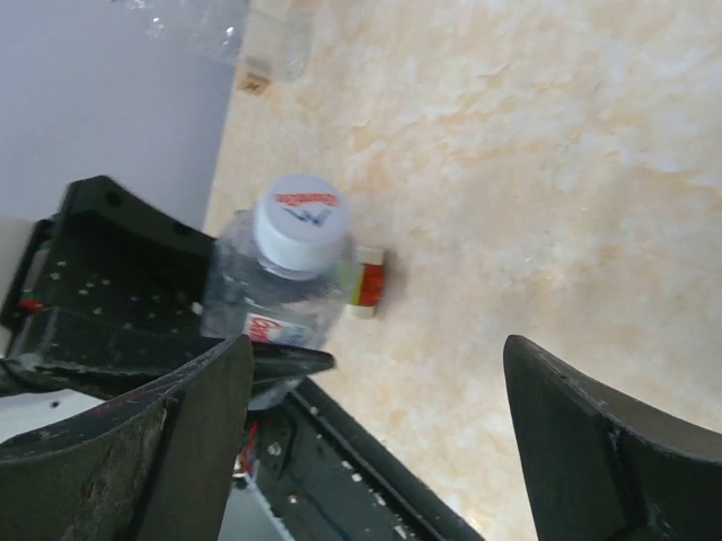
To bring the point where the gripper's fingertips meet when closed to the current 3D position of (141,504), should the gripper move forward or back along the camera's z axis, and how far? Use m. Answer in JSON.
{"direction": "back", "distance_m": 0.067}

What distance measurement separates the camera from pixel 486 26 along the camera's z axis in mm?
356

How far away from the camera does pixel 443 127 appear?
0.382m

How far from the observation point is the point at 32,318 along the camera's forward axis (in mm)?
188

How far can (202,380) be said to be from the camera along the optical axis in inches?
4.25

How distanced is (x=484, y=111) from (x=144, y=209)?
9.57 inches

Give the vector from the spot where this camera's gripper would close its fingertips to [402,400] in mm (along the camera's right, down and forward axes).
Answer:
(29, 85, 248)

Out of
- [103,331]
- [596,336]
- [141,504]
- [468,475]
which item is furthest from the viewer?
[468,475]

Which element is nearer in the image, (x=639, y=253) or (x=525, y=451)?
(x=525, y=451)

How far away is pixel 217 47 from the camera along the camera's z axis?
506 mm

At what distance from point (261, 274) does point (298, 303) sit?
0.019 m

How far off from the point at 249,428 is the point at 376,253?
28.1cm

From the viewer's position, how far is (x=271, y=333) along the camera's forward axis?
205 millimetres

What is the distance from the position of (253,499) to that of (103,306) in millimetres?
425

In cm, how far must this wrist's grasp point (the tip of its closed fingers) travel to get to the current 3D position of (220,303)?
8.1

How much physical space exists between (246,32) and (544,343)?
17.24 inches

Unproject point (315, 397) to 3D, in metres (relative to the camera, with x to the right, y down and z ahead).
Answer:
(-0.046, 0.129, 0.500)

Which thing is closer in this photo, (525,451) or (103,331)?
(525,451)

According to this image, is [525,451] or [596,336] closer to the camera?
[525,451]

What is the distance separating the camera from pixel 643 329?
25.7 centimetres

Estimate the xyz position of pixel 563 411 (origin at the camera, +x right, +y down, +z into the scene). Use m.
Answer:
(0.041, 0.029, 0.096)

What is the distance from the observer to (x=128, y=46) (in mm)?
663

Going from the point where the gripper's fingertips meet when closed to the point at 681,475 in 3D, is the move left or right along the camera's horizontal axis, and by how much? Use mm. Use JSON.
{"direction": "right", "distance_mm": 34}

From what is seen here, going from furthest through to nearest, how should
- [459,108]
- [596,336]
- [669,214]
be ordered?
[459,108], [596,336], [669,214]

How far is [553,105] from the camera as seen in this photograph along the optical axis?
31.0cm

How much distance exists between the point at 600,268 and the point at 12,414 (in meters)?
0.499

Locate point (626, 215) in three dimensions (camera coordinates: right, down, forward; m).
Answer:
(0.152, -0.031, 0.268)
